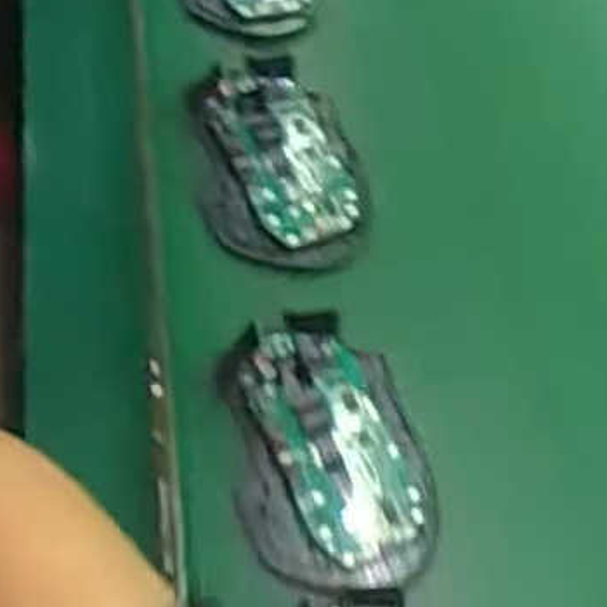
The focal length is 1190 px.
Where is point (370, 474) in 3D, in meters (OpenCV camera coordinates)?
(0.027, 0.067, 0.481)

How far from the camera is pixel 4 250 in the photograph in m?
1.307

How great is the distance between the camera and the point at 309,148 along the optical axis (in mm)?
565

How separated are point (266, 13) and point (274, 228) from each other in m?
0.139

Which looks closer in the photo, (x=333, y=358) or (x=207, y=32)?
(x=333, y=358)

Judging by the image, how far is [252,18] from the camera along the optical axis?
2.031 ft

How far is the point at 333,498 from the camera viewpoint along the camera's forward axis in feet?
1.564

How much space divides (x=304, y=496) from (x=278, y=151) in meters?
0.170

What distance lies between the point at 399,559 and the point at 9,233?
0.921 metres

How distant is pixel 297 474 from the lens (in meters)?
0.484

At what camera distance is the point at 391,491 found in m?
0.479

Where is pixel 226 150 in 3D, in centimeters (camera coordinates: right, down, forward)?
(-3.6, -7.3, 56.3)

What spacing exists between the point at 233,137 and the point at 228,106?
0.019 m

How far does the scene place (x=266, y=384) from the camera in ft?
1.636

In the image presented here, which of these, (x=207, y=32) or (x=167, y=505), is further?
(x=207, y=32)

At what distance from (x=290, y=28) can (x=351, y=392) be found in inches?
8.56

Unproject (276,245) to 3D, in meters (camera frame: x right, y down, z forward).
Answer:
(-0.012, -0.026, 0.542)

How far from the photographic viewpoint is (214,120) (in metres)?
0.568

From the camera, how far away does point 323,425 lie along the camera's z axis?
48.8 cm
